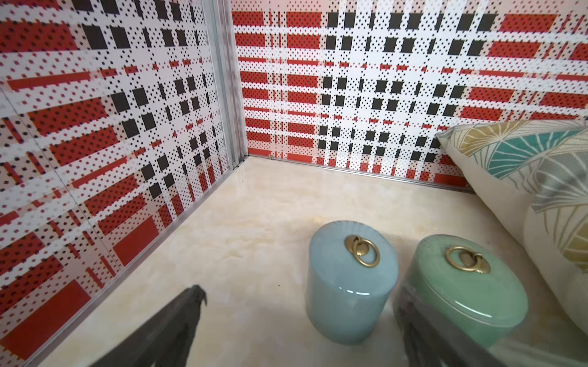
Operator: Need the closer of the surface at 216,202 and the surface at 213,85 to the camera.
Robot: the surface at 216,202
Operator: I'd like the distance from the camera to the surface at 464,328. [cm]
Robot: 15.8 cm
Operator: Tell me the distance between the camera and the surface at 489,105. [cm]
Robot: 39.0 cm
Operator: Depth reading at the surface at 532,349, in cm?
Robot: 20.2 cm
